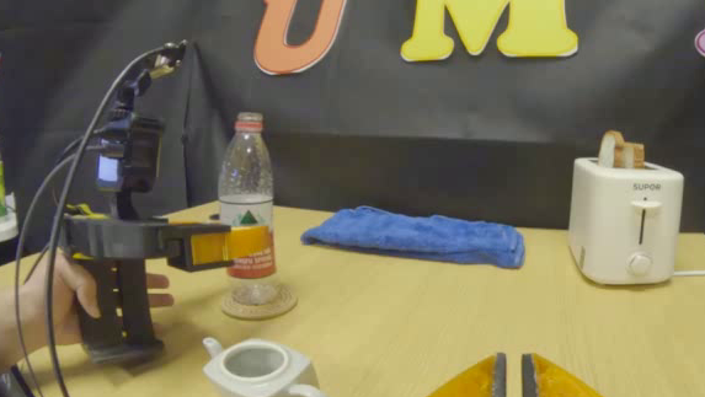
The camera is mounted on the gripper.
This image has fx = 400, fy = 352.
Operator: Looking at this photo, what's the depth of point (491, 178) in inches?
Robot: That's 27.0 inches.
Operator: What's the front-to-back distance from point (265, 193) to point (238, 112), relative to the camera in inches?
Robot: Estimated 22.7 inches.
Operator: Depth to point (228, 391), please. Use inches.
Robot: It's roughly 7.8 inches from the lens.
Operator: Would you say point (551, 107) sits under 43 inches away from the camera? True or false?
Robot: true
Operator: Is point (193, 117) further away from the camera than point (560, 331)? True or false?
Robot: true
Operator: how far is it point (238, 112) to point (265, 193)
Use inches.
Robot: roughly 26.1 inches
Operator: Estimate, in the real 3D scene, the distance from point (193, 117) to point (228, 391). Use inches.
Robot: I'd say 40.5 inches.
